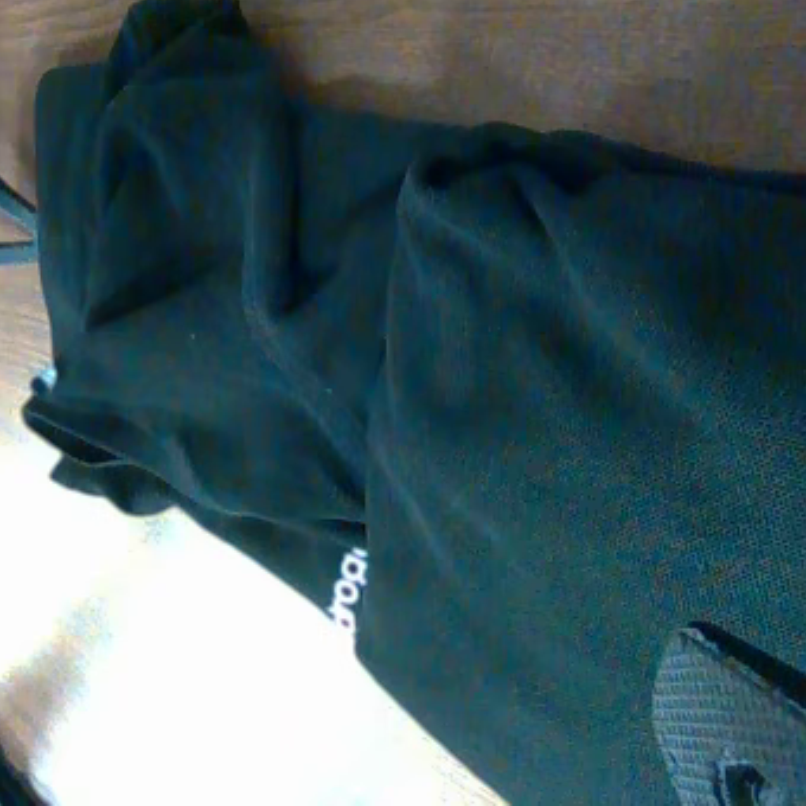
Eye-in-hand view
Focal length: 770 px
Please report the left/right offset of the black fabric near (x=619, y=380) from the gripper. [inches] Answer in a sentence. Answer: To line the gripper up with the black fabric near (x=619, y=380), it needs to move 2.5 inches right.
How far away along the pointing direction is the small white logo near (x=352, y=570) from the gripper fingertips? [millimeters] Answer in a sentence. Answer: The forward distance from the fingertips along the approach axis to the small white logo near (x=352, y=570) is 126 millimeters.
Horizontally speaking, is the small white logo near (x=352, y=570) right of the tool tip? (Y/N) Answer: Y
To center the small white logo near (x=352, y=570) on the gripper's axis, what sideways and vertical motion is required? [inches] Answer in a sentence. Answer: Aligning the claw with the small white logo near (x=352, y=570) in the tool frame takes 0.5 inches right and 3.4 inches down.
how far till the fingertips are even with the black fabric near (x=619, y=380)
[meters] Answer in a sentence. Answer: The fingertips would draw level with the black fabric near (x=619, y=380) after a forward move of 0.071 meters.
